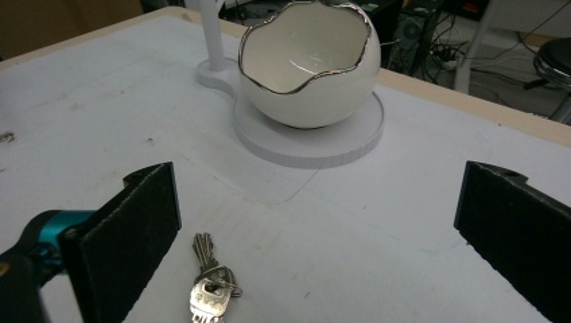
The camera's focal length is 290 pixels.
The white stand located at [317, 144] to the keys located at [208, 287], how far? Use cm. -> About 16 centimeters.
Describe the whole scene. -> A white, slightly marked table holds a rounded white bowl with a wavy metallic rim, sitting on a pale round base, and a bunch of metal keys lies nearer the camera. Two dark gripper fingers reach in from the left and right sides. Cables and a dark stool can be seen beyond the table.
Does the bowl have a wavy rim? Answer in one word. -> Yes
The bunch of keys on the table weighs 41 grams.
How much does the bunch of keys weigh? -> 41 grams
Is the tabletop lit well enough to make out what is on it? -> Yes, the tabletop is lit well enough to see the things on it clearly.
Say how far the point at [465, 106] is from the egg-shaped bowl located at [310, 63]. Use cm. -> I get 21 centimeters.
